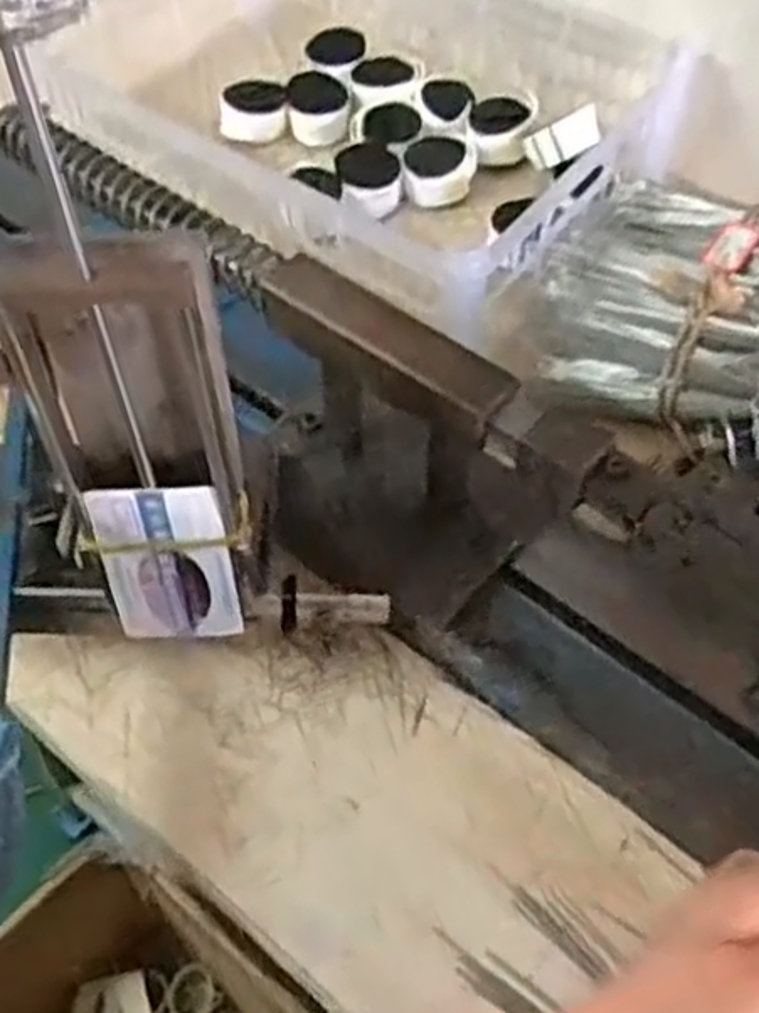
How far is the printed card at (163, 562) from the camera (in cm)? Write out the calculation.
Edge pixels: (83, 493), (242, 633)
Physical span ≈ 9.2 cm
Apparent span = √((242 − 83)² + (633 − 493)²) = 212 px
Focal length ≈ 1060 px
Distance = focal length × physical span ÷ apparent span = 1060 × 9.2 ÷ 212 = 46.0 cm
